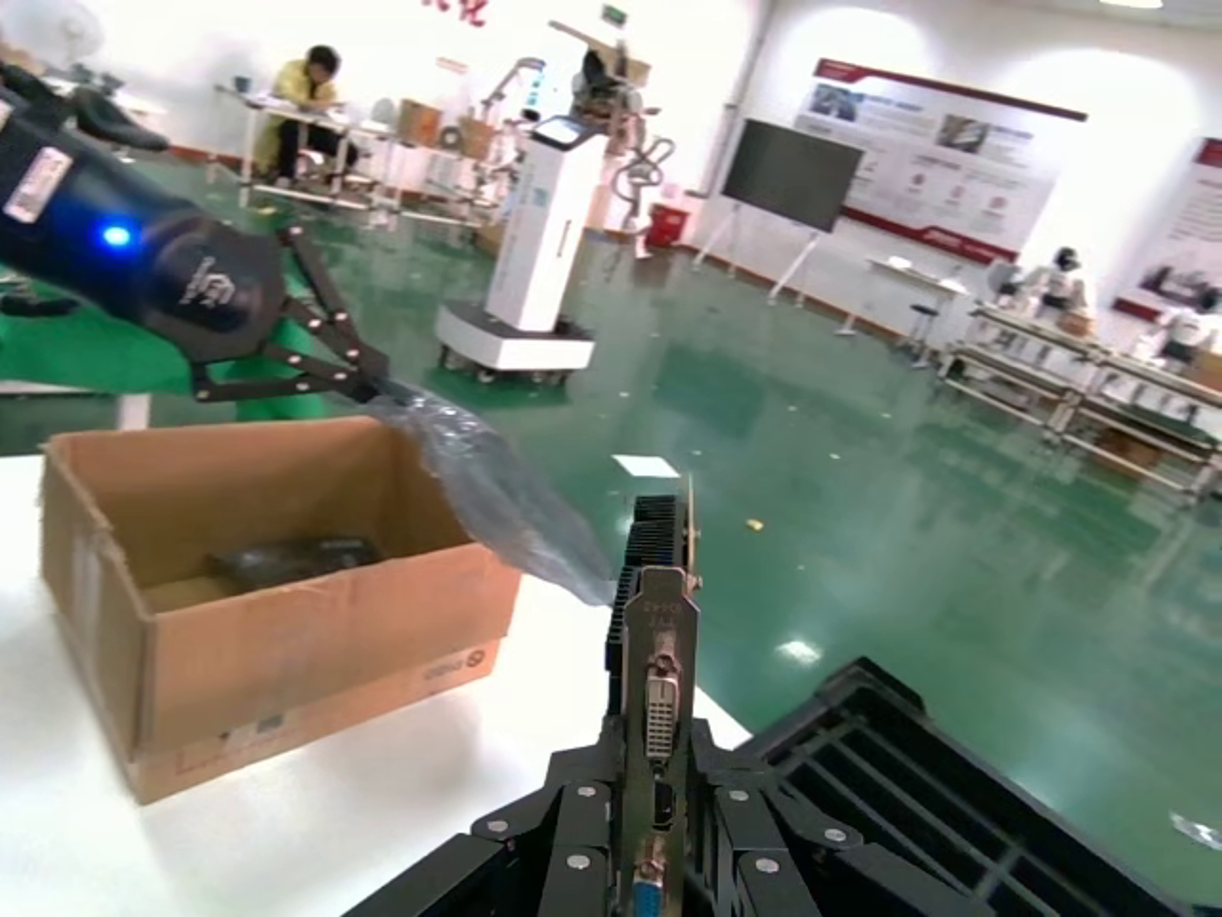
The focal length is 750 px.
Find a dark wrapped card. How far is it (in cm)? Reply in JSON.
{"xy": [289, 558], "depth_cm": 74.4}
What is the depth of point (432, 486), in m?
0.759
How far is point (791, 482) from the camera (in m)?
3.468
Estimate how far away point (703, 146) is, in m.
7.730
